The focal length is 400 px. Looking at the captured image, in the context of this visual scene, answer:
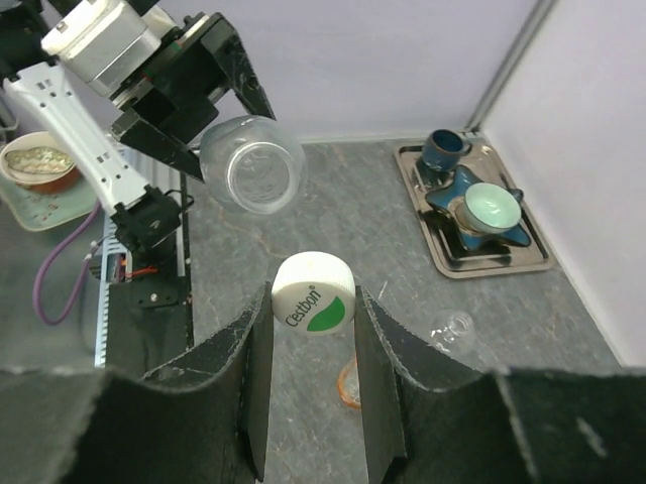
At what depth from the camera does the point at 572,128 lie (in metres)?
0.752

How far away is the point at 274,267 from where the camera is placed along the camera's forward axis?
2.237 feet

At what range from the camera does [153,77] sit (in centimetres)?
24.0

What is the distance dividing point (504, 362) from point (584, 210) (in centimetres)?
34.3

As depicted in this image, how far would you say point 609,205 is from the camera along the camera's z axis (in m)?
0.699

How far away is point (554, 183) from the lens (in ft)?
2.642

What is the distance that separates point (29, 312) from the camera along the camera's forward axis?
0.581 m

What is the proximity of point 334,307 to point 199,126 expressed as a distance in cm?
24.2

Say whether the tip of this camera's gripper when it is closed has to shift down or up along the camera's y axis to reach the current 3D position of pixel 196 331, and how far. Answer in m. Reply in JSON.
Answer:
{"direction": "down", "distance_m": 0.115}

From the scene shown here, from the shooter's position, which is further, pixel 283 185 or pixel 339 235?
pixel 339 235

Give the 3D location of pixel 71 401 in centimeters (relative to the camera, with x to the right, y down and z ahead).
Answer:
(-2.1, 1.3, 3.3)

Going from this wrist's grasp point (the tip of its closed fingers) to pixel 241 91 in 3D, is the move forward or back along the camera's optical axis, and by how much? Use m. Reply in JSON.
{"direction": "forward", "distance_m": 0.122}

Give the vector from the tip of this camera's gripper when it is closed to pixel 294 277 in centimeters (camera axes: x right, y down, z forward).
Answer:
(-0.7, -0.9, -1.8)

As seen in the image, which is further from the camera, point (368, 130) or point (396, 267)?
point (368, 130)

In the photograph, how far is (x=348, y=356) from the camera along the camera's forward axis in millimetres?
615

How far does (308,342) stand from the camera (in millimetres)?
619

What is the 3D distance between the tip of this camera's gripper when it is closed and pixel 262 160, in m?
0.067

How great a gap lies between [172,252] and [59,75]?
28.8 cm

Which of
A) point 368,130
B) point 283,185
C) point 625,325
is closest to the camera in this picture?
point 283,185

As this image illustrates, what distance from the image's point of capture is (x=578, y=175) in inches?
29.54

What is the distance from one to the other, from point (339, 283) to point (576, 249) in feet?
2.661

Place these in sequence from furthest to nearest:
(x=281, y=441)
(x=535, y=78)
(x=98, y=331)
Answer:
(x=535, y=78), (x=98, y=331), (x=281, y=441)

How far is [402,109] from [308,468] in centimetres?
76.7

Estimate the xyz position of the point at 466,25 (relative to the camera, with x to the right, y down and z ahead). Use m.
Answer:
(0.290, -0.433, 0.779)

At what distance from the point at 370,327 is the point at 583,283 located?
2.677ft

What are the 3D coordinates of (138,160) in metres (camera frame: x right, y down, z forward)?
(-0.352, -0.159, 0.758)

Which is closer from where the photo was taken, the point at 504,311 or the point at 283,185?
the point at 283,185
